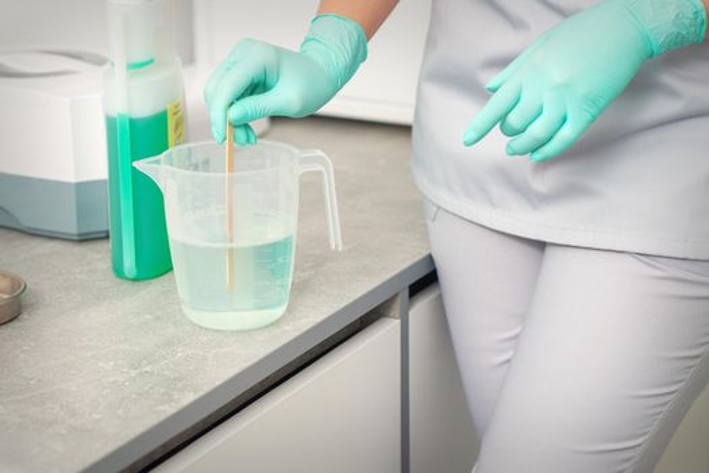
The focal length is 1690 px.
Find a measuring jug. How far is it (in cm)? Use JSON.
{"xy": [237, 226], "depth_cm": 154.5}
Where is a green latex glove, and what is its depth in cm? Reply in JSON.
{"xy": [284, 76], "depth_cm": 159.0}
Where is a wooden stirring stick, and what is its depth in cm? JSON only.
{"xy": [230, 203], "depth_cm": 151.3}
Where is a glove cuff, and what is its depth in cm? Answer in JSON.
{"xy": [335, 46], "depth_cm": 165.9}
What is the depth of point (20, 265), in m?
1.713
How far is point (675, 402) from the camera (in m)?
1.573
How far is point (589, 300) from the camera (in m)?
1.539
